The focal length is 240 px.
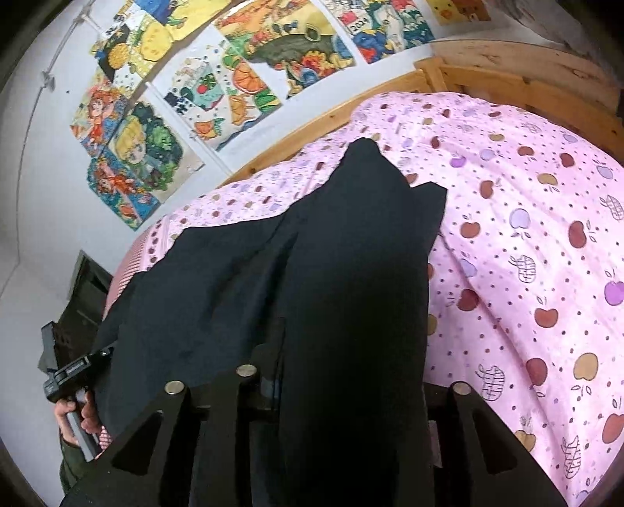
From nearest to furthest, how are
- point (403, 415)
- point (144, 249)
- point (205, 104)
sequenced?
point (403, 415)
point (144, 249)
point (205, 104)

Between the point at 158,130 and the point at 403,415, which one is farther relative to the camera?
the point at 158,130

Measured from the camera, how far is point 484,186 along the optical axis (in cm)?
15.6

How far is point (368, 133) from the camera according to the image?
344 mm

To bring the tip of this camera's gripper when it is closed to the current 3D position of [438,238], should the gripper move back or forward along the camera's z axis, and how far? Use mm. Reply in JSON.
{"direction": "forward", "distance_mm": 38}

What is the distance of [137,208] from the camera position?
2.465 ft

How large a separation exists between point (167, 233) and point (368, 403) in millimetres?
545

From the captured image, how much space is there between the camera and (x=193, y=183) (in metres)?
0.72

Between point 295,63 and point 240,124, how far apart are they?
0.796 ft

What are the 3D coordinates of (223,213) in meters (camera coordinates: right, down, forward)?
(-0.183, -0.106, 0.462)

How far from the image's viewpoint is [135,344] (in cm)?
14.5

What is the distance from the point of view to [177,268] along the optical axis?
184mm

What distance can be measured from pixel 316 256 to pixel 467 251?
0.356ft

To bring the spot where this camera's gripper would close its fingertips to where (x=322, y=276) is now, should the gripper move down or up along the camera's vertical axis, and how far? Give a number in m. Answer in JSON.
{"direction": "up", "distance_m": 0.031}

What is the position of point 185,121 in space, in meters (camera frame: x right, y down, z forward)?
(-0.388, -0.437, 0.563)

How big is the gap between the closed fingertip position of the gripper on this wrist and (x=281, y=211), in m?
0.27

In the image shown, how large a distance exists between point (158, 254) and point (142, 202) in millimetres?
485

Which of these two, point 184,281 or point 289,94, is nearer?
point 184,281

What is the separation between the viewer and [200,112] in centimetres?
55.2

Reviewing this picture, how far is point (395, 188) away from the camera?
136 millimetres

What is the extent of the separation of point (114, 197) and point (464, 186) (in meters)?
1.09

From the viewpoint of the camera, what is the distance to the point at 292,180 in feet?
1.30

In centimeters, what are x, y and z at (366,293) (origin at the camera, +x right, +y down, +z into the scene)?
(2.2, 1.2, 9.9)

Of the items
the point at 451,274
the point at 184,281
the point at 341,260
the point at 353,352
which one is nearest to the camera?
the point at 353,352

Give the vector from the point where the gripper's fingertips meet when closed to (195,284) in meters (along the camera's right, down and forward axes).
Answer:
(-0.087, -0.023, 0.032)

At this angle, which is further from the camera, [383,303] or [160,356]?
[160,356]

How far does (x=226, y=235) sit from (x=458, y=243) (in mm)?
199
